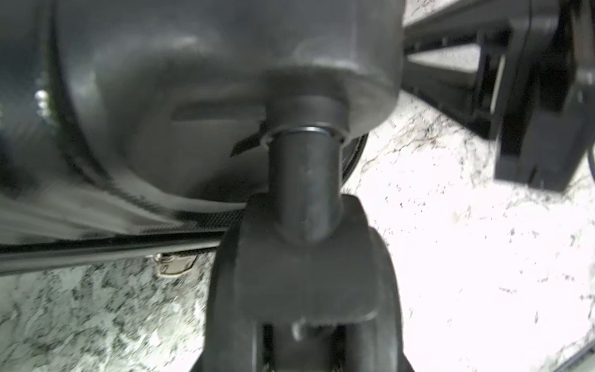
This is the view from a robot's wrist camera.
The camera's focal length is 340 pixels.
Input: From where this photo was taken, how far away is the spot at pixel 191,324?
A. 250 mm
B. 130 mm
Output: A
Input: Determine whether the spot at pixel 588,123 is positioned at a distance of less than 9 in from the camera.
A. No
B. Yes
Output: B
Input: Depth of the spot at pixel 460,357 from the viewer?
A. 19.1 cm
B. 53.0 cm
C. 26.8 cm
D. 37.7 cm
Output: C
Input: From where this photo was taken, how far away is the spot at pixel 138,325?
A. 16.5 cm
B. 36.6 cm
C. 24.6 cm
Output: C
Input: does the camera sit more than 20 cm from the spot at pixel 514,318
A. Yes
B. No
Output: A
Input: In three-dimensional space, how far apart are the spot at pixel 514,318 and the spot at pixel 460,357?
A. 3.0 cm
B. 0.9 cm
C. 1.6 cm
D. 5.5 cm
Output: D
